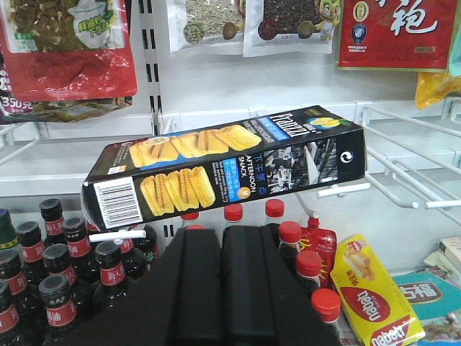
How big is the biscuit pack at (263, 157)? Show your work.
Real size ≈ 19.5 cm
Endpoints: (82, 191), (363, 139)
Apparent size = √((363 − 82)² + (191 − 139)²) = 286 px
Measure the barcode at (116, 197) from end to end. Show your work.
Real size ≈ 3.3 cm
Endpoints: (112, 180), (124, 225)
Apparent size = √((124 − 112)² + (225 − 180)²) = 47 px
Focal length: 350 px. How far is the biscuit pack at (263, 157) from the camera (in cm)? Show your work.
Depth = focal length × real size / apparent size = 350 × 19.5 / 286 = 23.9 cm
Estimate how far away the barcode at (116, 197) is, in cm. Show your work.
Depth = focal length × real size / apparent size = 350 × 3.3 / 47 = 24.6 cm
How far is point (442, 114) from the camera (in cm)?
59.0
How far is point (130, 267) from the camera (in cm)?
54.1
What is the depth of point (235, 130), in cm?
29.2
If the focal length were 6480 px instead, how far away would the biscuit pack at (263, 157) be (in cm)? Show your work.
Depth = focal length × real size / apparent size = 6480 × 19.5 / 286 = 441.8 cm
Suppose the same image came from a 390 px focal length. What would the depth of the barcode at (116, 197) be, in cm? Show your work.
Depth = focal length × real size / apparent size = 390 × 3.3 / 47 = 27.4 cm
